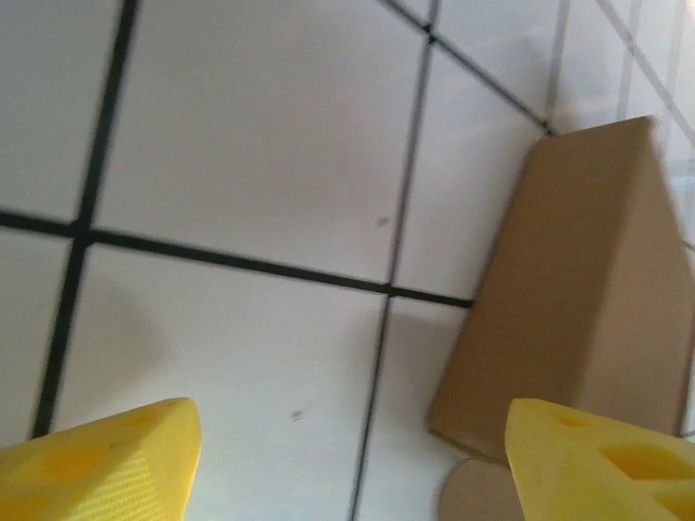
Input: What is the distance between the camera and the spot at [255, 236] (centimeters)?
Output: 12.3
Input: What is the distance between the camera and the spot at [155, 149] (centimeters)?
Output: 10.4
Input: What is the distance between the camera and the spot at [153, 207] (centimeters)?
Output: 10.5
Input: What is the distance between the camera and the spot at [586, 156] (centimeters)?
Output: 19.2
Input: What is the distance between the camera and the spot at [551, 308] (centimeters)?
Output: 16.7
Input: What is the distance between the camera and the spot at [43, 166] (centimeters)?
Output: 9.0
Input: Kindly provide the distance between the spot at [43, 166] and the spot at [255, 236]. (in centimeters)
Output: 5.2
